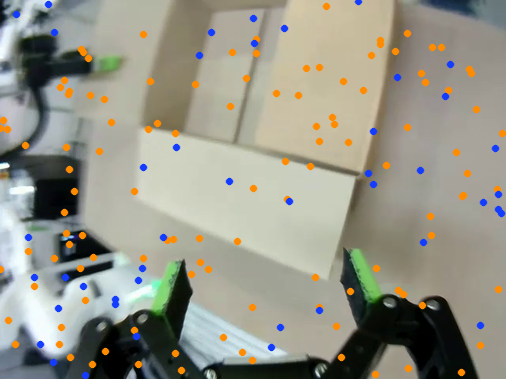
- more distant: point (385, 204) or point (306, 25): point (385, 204)
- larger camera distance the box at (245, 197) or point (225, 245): point (225, 245)
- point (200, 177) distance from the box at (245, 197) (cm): 7
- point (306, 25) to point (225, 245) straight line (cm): 37
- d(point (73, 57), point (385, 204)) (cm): 50
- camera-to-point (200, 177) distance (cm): 38
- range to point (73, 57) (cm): 34
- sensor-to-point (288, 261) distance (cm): 33
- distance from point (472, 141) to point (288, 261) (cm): 29
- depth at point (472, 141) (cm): 30
